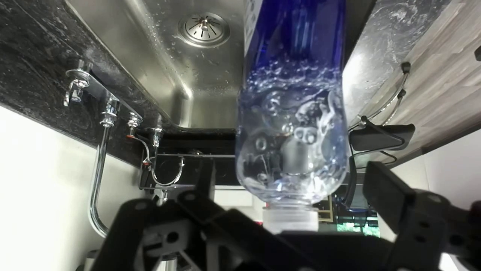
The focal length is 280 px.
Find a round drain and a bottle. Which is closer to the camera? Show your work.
Round drain: pixel (204, 30), depth ≈ 61.8 cm
Bottle: pixel (291, 146), depth ≈ 14.7 cm
Compare the depths: 14.7 < 61.8
Closer to the camera: bottle
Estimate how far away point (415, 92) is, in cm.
242.0
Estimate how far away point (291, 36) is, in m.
0.156
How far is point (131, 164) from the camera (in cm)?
81.8
